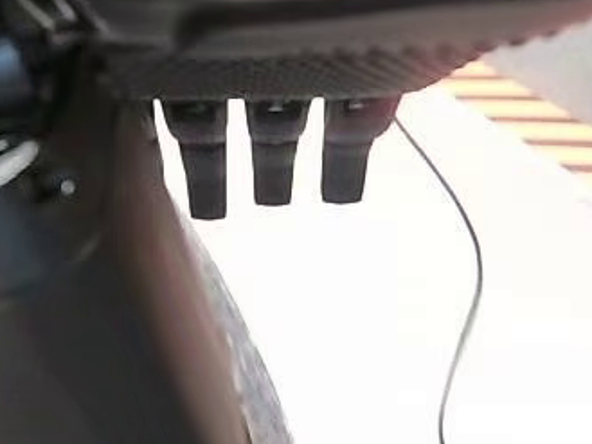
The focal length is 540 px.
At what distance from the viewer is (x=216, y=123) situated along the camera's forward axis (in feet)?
0.409

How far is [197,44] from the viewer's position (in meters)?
0.061

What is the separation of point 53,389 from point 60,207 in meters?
0.024

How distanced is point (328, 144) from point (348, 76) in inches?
2.43

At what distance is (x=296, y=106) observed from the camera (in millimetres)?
123

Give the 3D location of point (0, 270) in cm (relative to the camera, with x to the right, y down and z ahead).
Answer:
(-3.3, 0.5, 5.7)

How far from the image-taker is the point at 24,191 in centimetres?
5.7

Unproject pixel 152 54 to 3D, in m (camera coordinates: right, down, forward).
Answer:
(-0.017, -0.019, 0.062)

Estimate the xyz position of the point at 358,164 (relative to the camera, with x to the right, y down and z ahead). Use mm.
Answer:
(15, -14, 137)

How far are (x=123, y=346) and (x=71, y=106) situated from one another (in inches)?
1.23

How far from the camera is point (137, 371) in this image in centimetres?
7.1

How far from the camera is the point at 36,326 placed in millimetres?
61

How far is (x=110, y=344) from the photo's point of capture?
6.8 cm

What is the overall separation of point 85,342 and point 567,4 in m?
0.067

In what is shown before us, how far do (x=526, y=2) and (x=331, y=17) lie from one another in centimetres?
2.0

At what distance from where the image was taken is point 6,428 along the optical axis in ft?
0.212

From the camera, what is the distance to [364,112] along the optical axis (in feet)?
0.372
